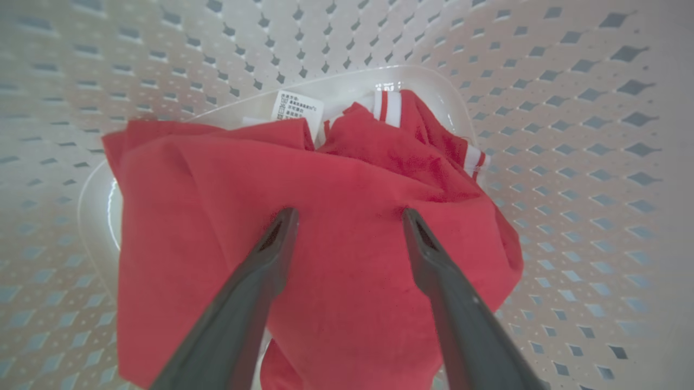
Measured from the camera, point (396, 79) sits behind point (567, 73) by 6.6cm.
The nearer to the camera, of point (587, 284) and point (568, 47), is point (568, 47).
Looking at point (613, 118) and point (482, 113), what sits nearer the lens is point (613, 118).
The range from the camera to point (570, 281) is 14.4cm.
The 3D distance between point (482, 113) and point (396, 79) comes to 6.0cm.
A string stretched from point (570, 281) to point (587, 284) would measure 0.9cm.
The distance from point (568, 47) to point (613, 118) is 3.5cm.
